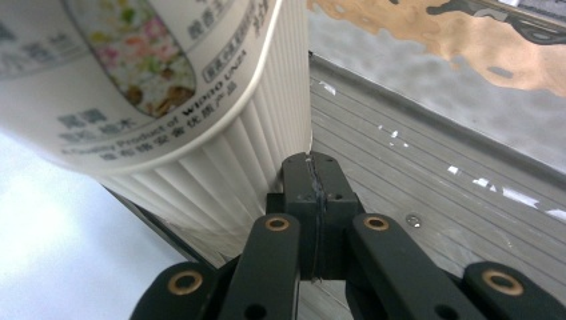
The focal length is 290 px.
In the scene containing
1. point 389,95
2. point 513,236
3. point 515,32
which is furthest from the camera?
point 389,95

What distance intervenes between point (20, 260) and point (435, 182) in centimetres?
24.3

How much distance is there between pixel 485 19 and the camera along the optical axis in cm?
12.8

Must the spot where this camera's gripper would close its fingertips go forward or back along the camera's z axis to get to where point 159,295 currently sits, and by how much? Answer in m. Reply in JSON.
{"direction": "back", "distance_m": 0.058}

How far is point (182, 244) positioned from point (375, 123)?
0.139 meters

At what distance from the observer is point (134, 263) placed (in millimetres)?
160

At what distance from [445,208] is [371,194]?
4.0 cm

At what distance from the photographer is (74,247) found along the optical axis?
16.7 cm

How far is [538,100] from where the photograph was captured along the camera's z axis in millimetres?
141

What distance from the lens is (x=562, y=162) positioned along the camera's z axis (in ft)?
0.520

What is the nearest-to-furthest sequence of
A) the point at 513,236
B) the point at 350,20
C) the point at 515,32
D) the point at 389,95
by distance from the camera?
1. the point at 515,32
2. the point at 513,236
3. the point at 350,20
4. the point at 389,95

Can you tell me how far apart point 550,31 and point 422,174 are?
3.30 inches

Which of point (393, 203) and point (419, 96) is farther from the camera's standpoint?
point (419, 96)

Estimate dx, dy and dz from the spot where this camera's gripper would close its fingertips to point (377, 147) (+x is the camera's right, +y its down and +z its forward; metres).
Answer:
(0.050, -0.016, 0.067)

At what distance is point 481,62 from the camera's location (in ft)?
0.471

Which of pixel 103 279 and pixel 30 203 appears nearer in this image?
pixel 103 279

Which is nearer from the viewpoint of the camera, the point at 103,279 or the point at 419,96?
the point at 103,279

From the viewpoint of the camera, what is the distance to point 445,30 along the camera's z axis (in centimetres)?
14.2

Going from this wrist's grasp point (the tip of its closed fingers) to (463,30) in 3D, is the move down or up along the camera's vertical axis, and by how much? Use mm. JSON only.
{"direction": "up", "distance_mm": 71}

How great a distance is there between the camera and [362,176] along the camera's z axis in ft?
0.562

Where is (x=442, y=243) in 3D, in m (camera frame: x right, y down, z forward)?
(0.084, 0.044, 0.151)

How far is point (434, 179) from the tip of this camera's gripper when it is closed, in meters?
0.096

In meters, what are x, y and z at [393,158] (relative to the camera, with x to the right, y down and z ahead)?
(0.067, -0.002, 0.175)

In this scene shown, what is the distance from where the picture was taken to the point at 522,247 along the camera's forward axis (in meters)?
0.148

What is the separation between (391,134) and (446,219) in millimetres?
59

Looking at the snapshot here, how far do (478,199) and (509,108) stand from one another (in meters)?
0.051

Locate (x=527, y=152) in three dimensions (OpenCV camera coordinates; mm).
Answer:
(143, -5, 167)
